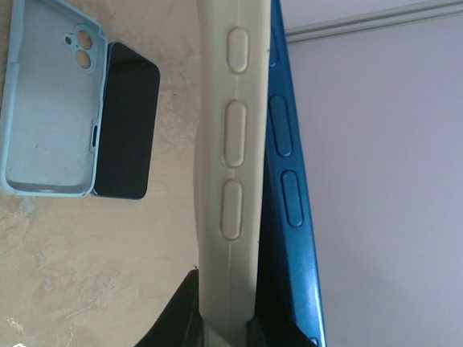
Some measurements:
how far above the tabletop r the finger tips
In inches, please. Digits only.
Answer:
7.5
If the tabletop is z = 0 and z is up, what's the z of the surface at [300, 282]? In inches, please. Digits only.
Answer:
8.6
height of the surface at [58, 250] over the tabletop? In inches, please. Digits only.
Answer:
0.0
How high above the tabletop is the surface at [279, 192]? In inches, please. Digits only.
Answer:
8.4
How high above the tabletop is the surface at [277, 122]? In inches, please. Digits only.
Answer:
8.4
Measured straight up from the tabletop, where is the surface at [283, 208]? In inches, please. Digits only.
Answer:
8.4
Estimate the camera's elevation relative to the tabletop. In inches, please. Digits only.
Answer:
9.2
